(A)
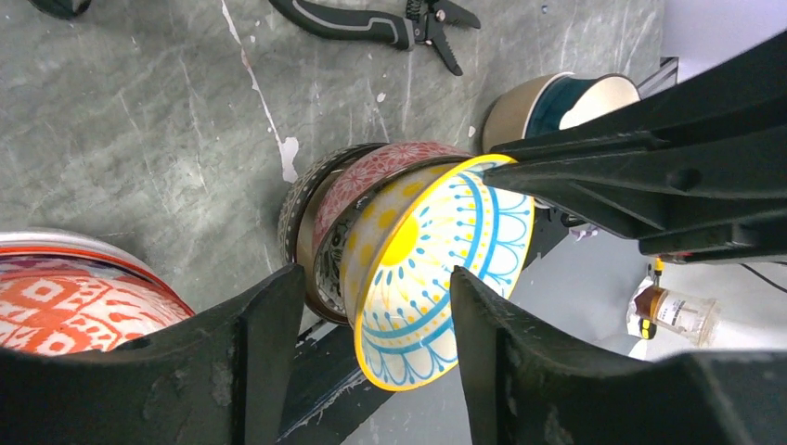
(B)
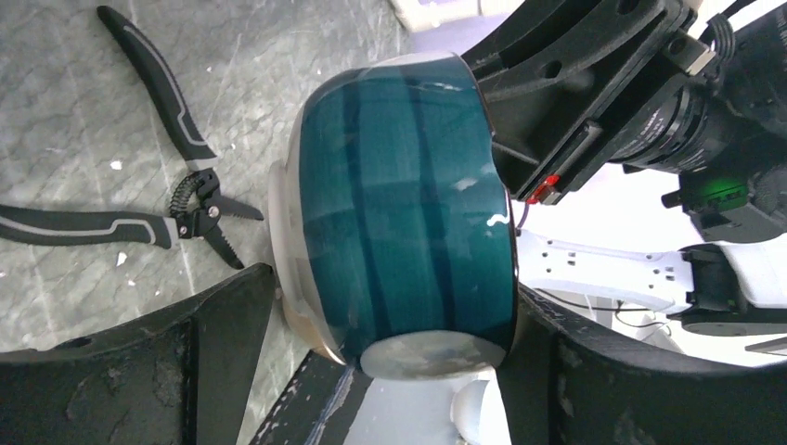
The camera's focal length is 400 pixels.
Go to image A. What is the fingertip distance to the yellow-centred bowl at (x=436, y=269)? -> Around 3.8 inches to the yellow-centred bowl at (x=436, y=269).
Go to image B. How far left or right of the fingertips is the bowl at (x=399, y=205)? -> Approximately 0.3 inches right.
